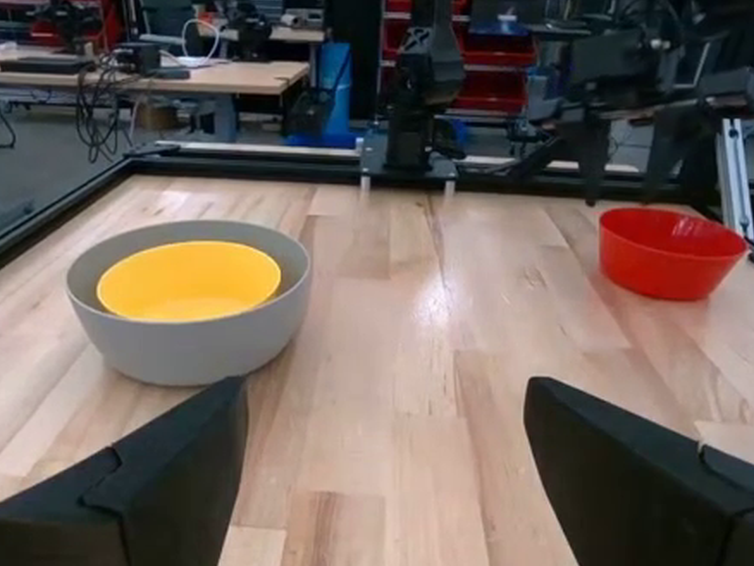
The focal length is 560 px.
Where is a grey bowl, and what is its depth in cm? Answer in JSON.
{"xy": [181, 353], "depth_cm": 32.2}
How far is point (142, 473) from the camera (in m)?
0.067
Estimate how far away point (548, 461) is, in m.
0.097
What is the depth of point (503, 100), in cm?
360.7
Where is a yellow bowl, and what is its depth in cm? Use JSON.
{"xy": [203, 279], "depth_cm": 42.4}
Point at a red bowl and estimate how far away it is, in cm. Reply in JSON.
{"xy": [673, 238], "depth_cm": 53.4}
